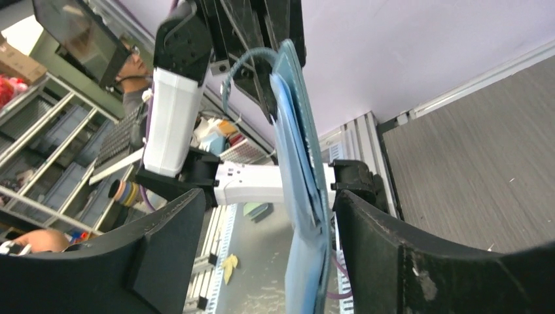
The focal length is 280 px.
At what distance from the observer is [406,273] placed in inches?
2.80

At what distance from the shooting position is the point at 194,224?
129mm

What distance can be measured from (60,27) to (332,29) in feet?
1.87

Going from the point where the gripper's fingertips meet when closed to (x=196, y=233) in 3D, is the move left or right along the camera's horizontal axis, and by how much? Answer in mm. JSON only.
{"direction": "left", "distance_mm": 34}

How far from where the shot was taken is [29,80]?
3.14 meters

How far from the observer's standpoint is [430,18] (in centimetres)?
55.7

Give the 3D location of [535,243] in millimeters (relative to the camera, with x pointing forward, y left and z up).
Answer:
(363, -338, -108)

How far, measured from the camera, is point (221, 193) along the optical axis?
1.475 feet

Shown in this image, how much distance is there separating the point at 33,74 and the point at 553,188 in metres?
4.29

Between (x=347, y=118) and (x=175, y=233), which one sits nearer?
(x=175, y=233)

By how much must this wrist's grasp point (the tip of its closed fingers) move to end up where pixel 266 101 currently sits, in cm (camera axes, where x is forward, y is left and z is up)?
(3.8, 0.2, 5.7)

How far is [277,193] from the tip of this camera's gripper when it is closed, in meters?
0.31

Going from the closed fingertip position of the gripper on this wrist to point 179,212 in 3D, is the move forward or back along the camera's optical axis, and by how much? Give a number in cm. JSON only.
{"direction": "back", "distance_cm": 4.0}

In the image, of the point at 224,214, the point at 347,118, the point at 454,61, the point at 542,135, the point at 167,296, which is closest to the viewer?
the point at 167,296

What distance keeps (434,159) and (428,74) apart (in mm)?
231

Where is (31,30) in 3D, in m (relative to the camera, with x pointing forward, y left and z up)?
(3.306, 2.866, 1.536)

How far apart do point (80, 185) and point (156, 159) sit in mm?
3481

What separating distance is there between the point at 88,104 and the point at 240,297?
3.97 metres

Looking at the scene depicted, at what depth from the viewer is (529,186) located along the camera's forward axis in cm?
40.4

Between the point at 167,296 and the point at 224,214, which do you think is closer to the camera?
the point at 167,296

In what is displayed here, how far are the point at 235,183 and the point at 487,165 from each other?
0.41m

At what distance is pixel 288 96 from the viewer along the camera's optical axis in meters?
0.10

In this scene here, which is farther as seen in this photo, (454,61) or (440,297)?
(454,61)

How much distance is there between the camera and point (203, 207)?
0.15 metres

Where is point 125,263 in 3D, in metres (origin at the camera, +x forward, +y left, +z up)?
(0.071, 0.037, -0.026)

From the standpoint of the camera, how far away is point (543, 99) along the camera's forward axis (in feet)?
1.51

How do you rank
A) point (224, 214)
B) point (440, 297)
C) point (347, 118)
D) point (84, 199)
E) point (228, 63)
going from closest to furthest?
point (440, 297), point (228, 63), point (347, 118), point (224, 214), point (84, 199)
